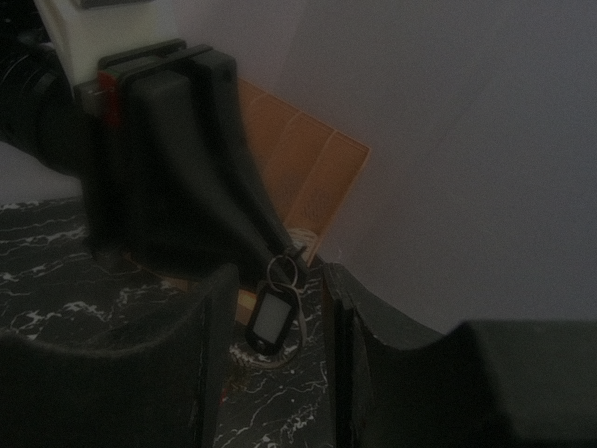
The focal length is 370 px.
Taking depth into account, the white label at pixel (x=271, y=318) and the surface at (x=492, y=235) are 23 in apart.
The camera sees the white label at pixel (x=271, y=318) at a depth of 8 in.
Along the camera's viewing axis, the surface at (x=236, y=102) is 7 in out.
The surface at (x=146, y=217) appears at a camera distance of 7 in.
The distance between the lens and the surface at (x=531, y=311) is 24 in.
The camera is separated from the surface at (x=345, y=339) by 3 in.
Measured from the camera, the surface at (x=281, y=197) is 33 in away.
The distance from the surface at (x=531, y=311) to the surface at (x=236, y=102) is 25 in.
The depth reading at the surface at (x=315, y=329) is 27 in.
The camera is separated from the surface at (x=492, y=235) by 25 in.
